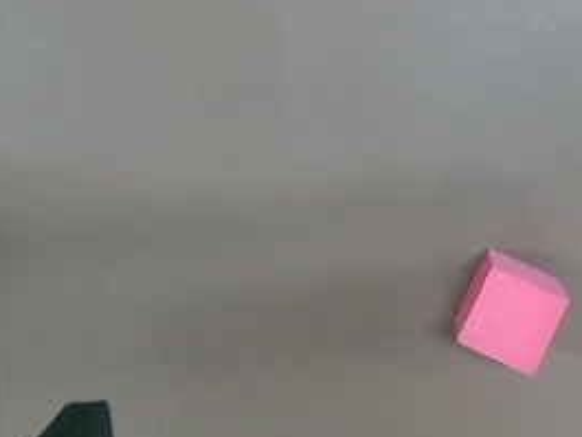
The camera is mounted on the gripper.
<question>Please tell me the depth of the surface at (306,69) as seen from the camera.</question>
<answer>around 0.641 meters</answer>
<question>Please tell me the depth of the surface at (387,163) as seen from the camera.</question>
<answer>around 0.642 meters</answer>
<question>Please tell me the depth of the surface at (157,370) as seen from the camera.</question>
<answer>around 0.706 meters</answer>
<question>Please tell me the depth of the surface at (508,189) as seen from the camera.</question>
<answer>around 0.627 meters</answer>
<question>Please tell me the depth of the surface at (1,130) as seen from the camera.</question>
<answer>around 0.696 meters</answer>
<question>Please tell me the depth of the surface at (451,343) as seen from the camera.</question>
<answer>around 0.657 meters</answer>
